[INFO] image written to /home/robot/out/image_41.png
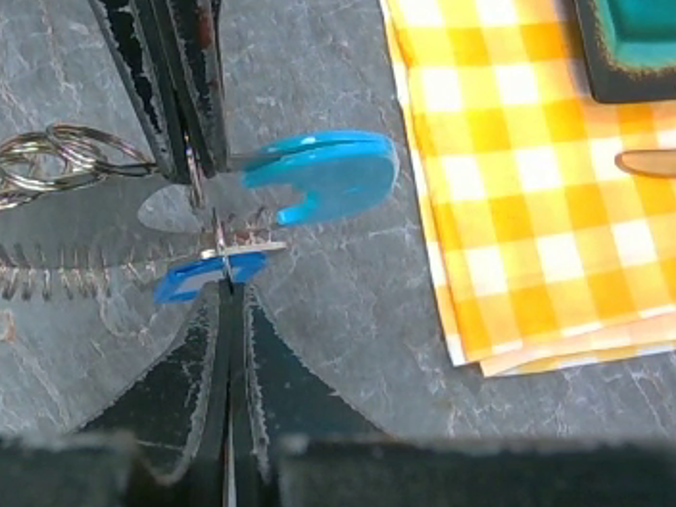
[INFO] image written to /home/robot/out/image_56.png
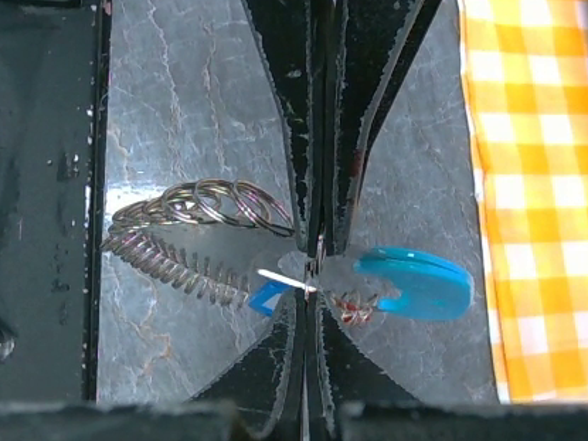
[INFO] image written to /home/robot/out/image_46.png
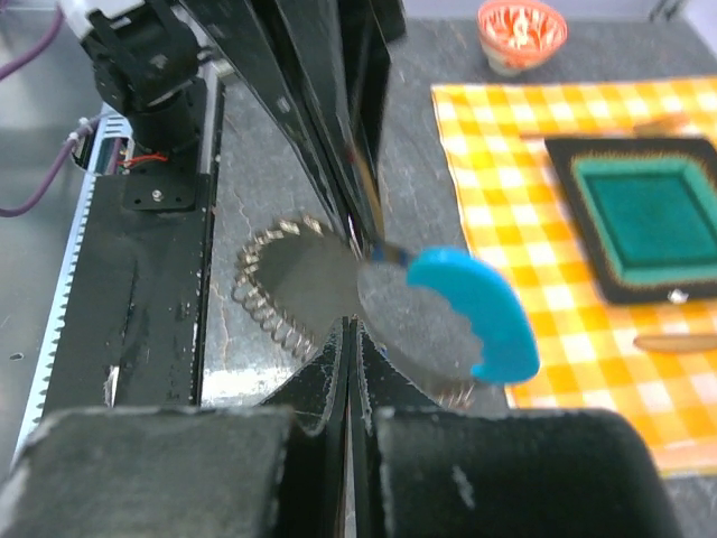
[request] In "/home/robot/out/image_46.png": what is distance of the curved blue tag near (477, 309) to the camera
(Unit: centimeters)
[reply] Somewhere near 17 centimetres.
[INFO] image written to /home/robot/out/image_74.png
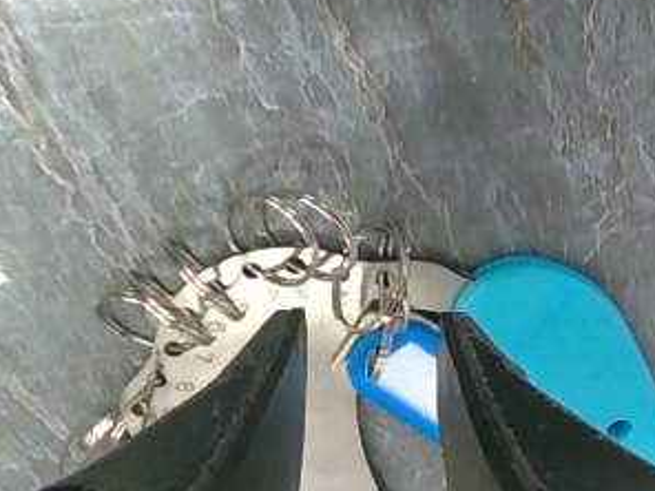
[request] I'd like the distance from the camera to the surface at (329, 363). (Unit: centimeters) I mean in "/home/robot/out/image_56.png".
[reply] About 10 centimetres from the camera.
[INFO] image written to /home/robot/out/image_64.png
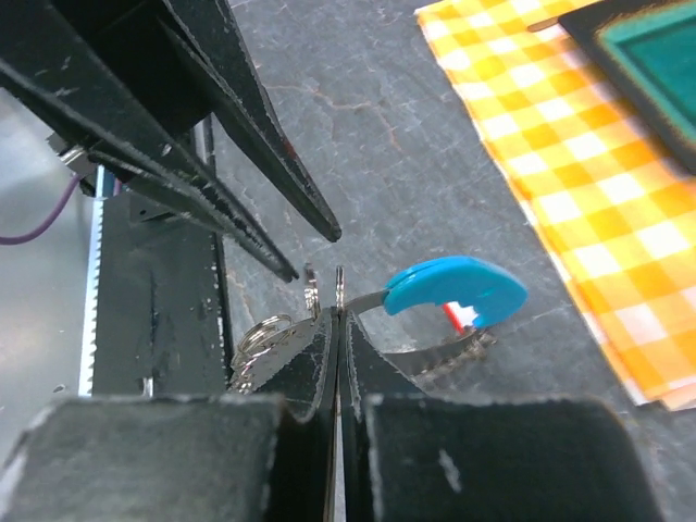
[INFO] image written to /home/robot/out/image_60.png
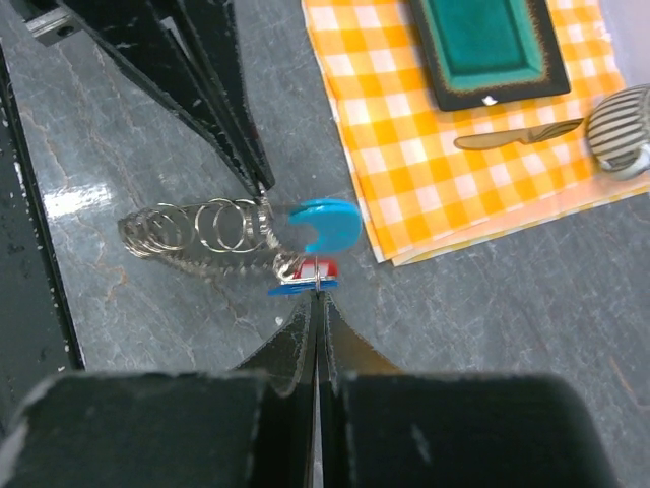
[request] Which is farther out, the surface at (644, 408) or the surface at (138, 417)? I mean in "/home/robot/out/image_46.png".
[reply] That's the surface at (644, 408).
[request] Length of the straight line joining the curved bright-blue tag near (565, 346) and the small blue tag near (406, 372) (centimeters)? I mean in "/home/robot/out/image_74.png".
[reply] Around 4 centimetres, point to point.
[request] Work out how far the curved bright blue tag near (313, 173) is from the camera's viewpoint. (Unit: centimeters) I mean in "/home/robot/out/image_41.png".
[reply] About 16 centimetres from the camera.
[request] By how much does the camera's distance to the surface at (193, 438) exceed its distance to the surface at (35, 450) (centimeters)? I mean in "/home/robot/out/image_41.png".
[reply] 4 centimetres farther.
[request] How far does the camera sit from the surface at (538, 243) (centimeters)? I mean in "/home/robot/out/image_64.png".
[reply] It's roughly 33 centimetres from the lens.
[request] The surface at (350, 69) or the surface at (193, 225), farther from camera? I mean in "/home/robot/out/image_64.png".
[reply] The surface at (350, 69) is further.
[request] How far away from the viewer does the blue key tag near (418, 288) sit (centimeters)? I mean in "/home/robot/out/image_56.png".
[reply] About 17 centimetres from the camera.
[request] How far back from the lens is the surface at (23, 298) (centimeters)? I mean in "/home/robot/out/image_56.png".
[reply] Its depth is about 33 centimetres.
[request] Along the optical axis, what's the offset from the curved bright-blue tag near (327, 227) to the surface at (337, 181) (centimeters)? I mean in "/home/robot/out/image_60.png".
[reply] Roughly 17 centimetres farther from the camera.
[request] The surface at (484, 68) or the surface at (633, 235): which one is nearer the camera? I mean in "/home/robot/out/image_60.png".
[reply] That would be the surface at (484, 68).
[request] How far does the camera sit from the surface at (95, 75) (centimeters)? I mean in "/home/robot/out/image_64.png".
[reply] The camera is 11 centimetres from the surface at (95, 75).
